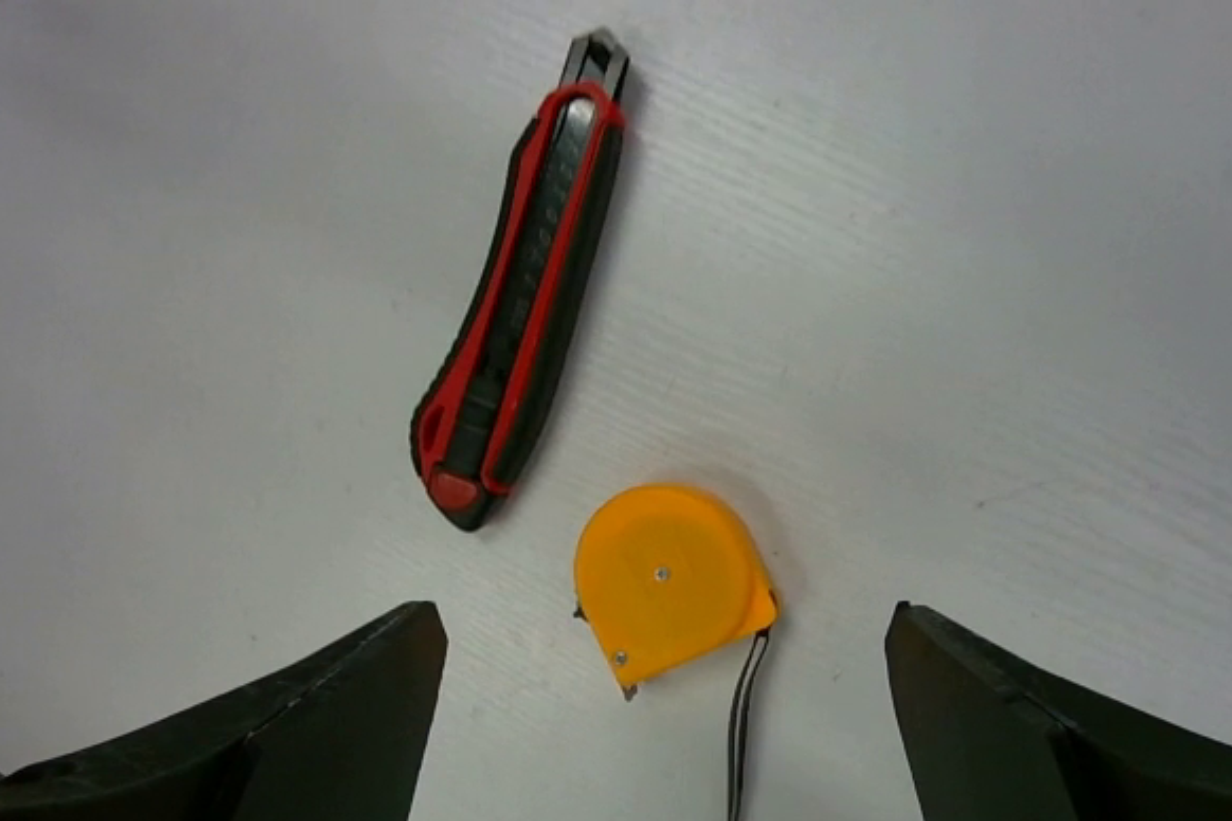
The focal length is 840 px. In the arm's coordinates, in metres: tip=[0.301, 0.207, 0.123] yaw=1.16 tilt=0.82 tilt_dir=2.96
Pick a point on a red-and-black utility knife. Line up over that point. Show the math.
Red-and-black utility knife: at (481, 413)
Where the gripper would land: (747, 553)
Gap right in the picture: about -0.084 m
Gap up in the picture: about 0.043 m
Picture right, in the arm's axes = (cos(yaw), sin(yaw)) = (cos(1.16), sin(1.16)) = (0.399, 0.917)
Picture up, in the arm's axes = (-sin(yaw), cos(yaw)) = (-0.917, 0.399)
Move = gap right * picture right + gap up * picture up = -0.084 * (0.399, 0.917) + 0.043 * (-0.917, 0.399) = (-0.073, -0.060) m
Goal = tip + move = (0.301, 0.207) + (-0.073, -0.060) = (0.228, 0.147) m
Length of the move = sqrt((-0.073)^2 + (-0.060)^2) = 0.094 m
Lined up before moving (within 0.02 m)? 0.094 >= 0.02, so no
